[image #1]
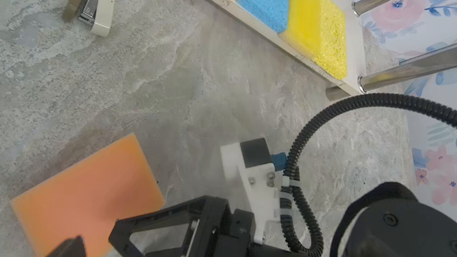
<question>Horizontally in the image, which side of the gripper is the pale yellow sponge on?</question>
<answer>right</answer>
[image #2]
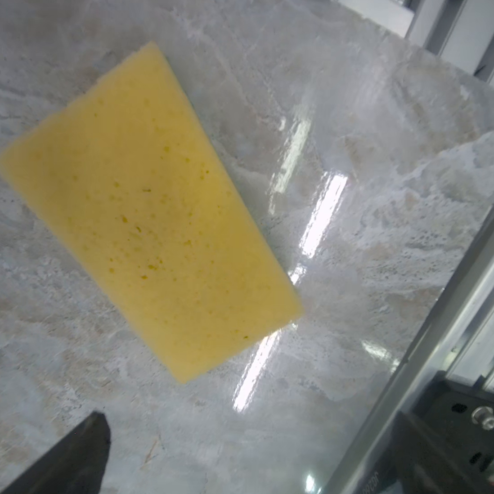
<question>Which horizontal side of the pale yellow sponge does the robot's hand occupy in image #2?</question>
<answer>right</answer>
